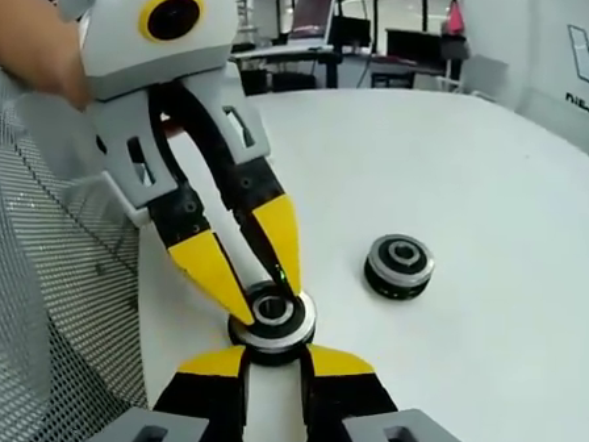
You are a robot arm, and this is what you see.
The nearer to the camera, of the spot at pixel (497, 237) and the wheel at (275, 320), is the wheel at (275, 320).
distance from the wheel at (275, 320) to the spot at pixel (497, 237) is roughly 20.7 cm
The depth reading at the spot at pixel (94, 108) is 9.9 cm.
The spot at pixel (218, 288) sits 11.0 cm from the camera.
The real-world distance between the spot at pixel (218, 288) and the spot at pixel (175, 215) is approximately 3.6 cm.
